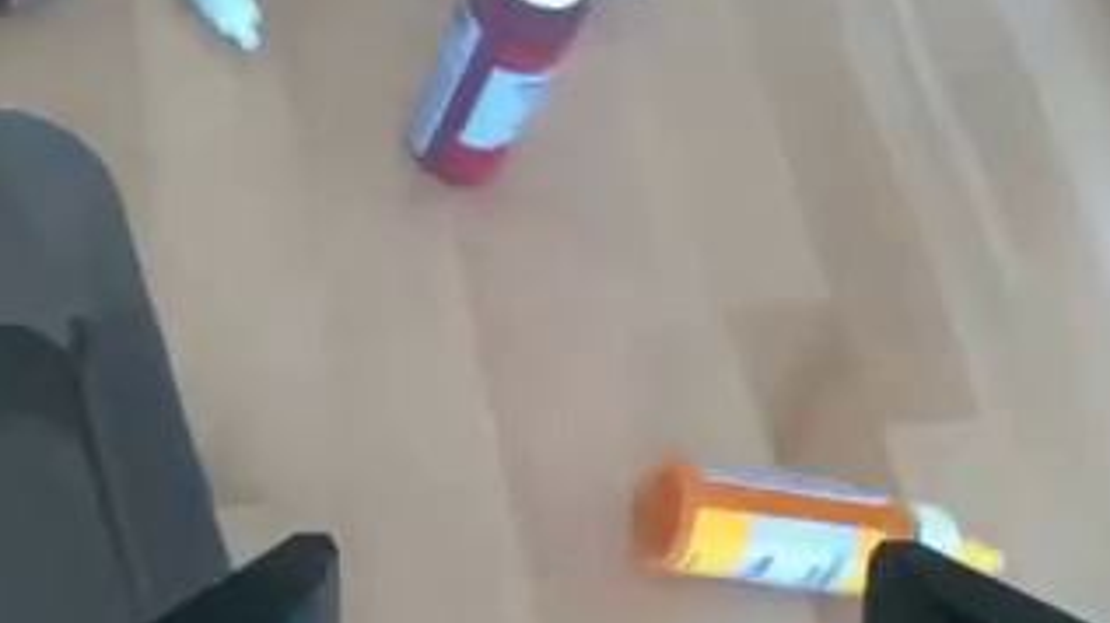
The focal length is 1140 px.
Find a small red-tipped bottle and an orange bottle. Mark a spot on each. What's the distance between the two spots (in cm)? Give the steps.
Small red-tipped bottle: at (519, 15), depth ≈ 31.0 cm
Orange bottle: at (786, 530), depth ≈ 32.7 cm
Gap in the image plane ≈ 16.2 cm
Depth gap = 32.7 − 31.0 = 1.7 cm
Total distance = √(gap in the image plane² + depth gap²) = √(16.2² + 1.7²) = 16.3 cm
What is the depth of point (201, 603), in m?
0.090
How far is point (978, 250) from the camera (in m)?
0.445
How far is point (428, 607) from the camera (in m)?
0.318
